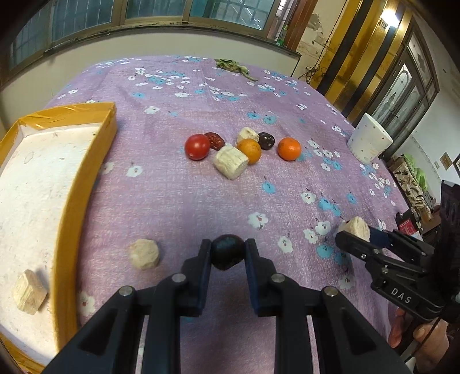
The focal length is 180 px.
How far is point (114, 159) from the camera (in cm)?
17.5
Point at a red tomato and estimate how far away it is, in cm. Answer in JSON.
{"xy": [197, 146], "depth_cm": 18.6}
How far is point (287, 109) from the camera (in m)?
0.362
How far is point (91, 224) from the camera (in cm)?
13.0
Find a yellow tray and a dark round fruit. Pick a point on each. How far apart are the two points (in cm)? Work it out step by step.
Yellow tray: at (86, 160), depth ≈ 12.3 cm
Dark round fruit: at (226, 255), depth ≈ 11.2 cm
Offset across the image ≈ 14.9 cm
Depth offset = 12.3 − 11.2 = 1.1 cm
Distance = √(offset across the image² + depth offset²) = √(14.9² + 1.1²) = 14.9 cm
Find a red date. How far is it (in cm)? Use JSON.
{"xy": [215, 140], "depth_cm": 20.8}
